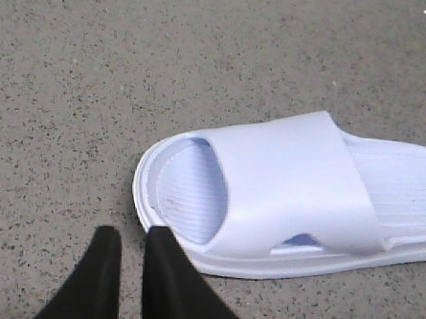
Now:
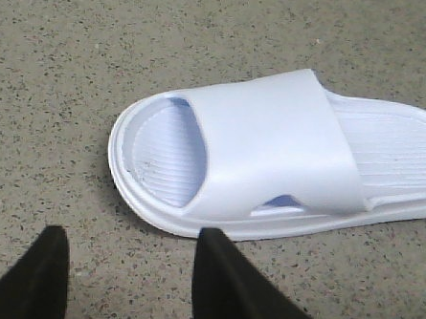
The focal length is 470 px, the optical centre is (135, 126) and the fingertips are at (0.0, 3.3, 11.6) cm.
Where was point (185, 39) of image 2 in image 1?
[205, 81]
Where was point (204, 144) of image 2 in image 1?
[225, 183]
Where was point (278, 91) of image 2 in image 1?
[295, 132]
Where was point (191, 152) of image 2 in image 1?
[213, 190]
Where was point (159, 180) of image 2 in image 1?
[182, 218]
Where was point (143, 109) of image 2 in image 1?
[166, 148]
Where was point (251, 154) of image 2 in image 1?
[270, 193]
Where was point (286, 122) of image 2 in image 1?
[304, 162]
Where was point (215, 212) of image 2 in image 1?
[236, 250]
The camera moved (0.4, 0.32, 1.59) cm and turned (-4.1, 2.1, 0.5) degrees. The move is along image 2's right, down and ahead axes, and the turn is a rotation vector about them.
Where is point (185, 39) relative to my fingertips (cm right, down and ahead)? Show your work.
In image 1: (205, 81)
Lens distortion: small
With the camera's turn undone = (205, 81) rotated by (4.1, -2.1, -0.5) degrees = (188, 47)
Parallax in y = 47 - 39 = 8 px, too small to triangulate
Depth: about 35.6 cm
Right of the camera = (x - centre x) * depth / focal length = (185 - 135) * 35.6 / 470 = 3.8 cm
Down from the camera = (y - centre y) * depth / focal length = (39 - 126) * 35.6 / 470 = -6.6 cm
Offset = (right, down, depth) - fingertips = (3.8, -6.6, 35.6) - (0.0, 3.3, 11.6) = (3.8, -9.9, 24.0) cm
Between the fingers? no
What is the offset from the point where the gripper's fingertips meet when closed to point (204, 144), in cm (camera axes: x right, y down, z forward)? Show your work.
In image 1: (225, 183)
Lens distortion: small
With the camera's turn undone = (225, 183) rotated by (4.1, -2.1, -0.5) degrees = (207, 148)
Parallax in y = 148 - 144 = 4 px, too small to triangulate
Depth: about 26.2 cm
Right of the camera = (x - centre x) * depth / focal length = (204 - 135) * 26.2 / 470 = 3.8 cm
Down from the camera = (y - centre y) * depth / focal length = (144 - 126) * 26.2 / 470 = 1.0 cm
Offset = (right, down, depth) - fingertips = (3.8, 1.0, 26.2) - (0.0, 3.3, 11.6) = (3.8, -2.3, 14.6) cm
Between the fingers? no
